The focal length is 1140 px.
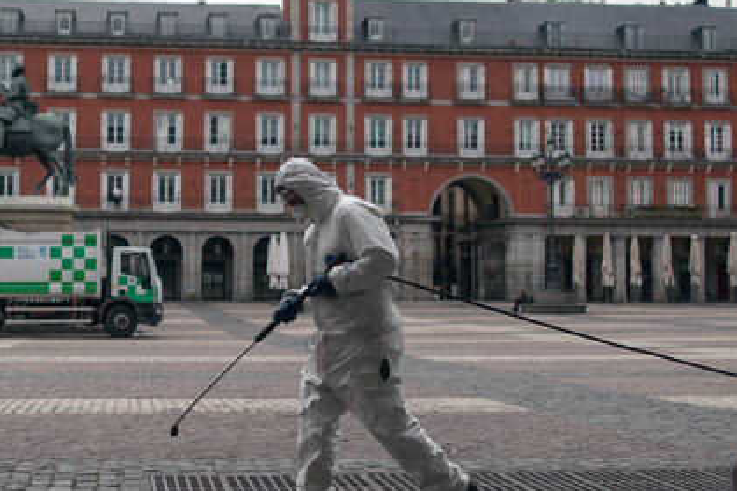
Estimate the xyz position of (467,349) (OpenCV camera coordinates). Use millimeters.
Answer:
(1698, 1799, 20264)

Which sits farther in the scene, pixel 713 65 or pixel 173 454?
pixel 713 65

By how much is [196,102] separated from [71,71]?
654 cm

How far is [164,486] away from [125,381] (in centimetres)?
707

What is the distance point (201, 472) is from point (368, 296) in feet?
7.20

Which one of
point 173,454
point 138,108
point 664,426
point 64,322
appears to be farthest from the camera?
point 138,108

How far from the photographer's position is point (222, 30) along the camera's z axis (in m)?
59.2

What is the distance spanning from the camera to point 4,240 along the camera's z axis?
23350mm

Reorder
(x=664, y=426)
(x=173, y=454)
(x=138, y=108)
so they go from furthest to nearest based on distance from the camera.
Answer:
(x=138, y=108) → (x=664, y=426) → (x=173, y=454)

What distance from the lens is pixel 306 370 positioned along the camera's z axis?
569cm

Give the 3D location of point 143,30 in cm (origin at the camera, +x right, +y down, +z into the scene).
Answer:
(-1204, -1149, 5953)

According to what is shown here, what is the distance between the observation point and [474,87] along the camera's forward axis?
59401 mm

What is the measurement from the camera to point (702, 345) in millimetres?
21888

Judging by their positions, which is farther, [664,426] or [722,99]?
[722,99]

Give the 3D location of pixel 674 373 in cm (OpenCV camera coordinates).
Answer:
(413, 173, 1607)

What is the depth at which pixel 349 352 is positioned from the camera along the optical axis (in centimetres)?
547

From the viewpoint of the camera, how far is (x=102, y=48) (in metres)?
56.5

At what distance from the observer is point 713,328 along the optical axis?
30.0 m

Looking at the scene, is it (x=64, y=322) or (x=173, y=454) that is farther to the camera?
(x=64, y=322)

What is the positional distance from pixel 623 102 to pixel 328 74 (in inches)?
618

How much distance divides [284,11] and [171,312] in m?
24.8

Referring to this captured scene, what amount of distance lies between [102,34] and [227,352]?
140ft

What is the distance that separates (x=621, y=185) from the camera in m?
60.4
